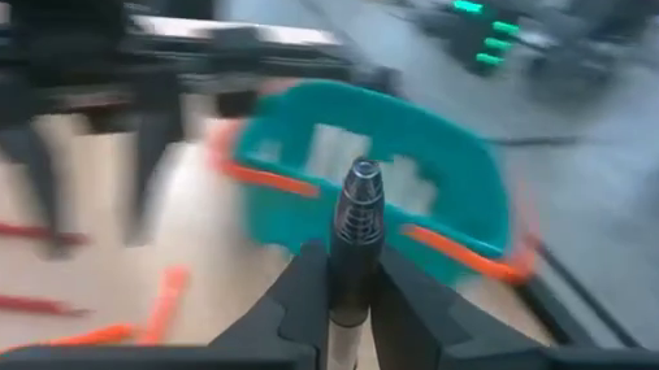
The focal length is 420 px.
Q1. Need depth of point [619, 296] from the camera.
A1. About 164.4 cm.

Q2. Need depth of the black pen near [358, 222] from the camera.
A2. About 8.3 cm.

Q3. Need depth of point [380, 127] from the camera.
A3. About 41.3 cm.

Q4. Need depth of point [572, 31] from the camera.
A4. About 281.4 cm.

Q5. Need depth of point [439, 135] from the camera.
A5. About 40.2 cm.

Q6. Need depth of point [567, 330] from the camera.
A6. About 34.8 cm.

